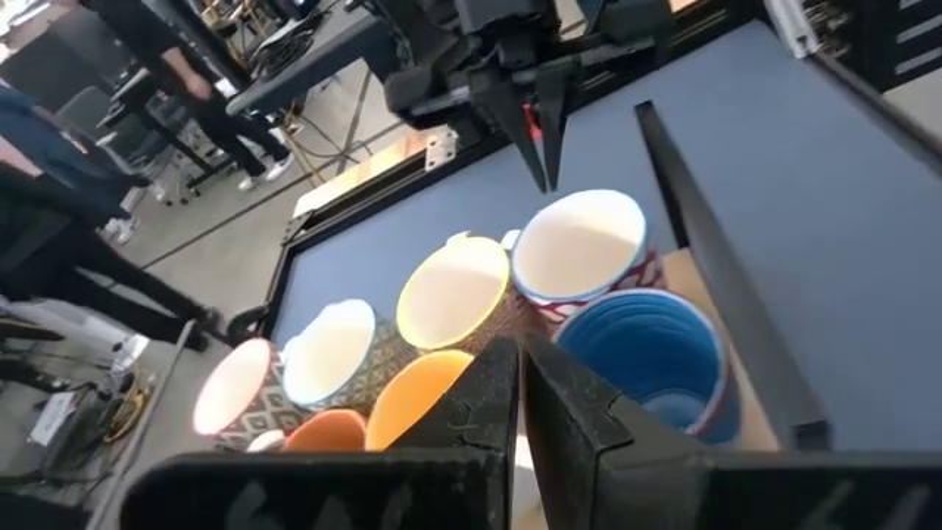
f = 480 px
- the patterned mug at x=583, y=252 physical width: 8 cm
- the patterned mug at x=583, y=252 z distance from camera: 28 cm
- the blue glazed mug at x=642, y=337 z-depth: 26 cm
